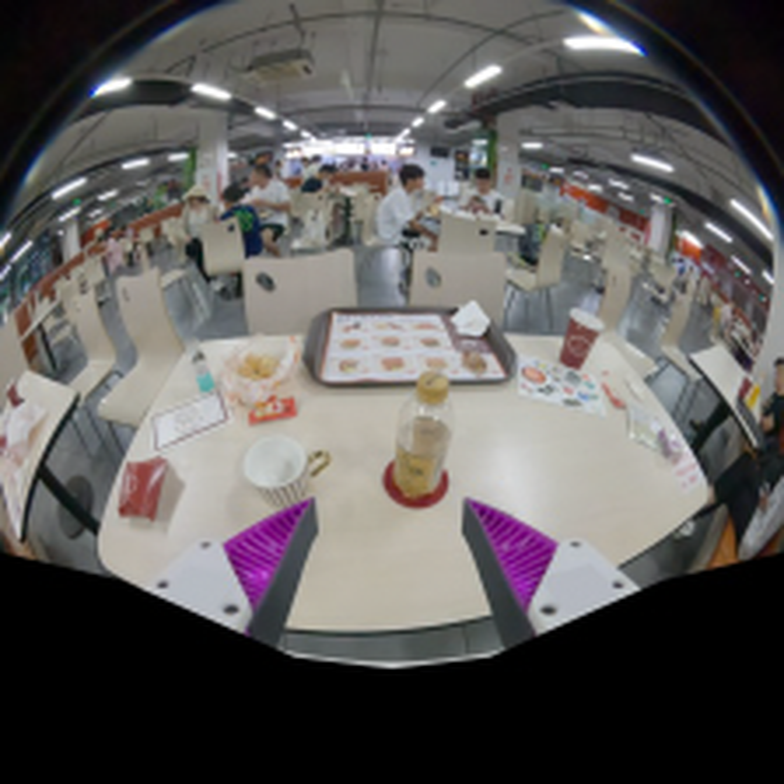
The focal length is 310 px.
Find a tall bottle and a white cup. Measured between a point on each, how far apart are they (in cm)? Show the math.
Tall bottle: pixel (425, 421), depth ≈ 29.1 cm
White cup: pixel (278, 467), depth ≈ 38.7 cm
Difference across the image ≈ 20.2 cm
Depth difference = 38.7 − 29.1 = 9.6 cm
Distance = √(difference across the image² + depth difference²) = √(20.2² + 9.6²) = 22.4 cm
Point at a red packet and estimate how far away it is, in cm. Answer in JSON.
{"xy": [274, 411], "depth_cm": 48.2}
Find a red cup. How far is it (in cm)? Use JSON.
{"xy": [582, 327], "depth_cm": 56.3}
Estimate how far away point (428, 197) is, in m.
2.29
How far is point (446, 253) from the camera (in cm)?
85.7
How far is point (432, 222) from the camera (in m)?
2.16
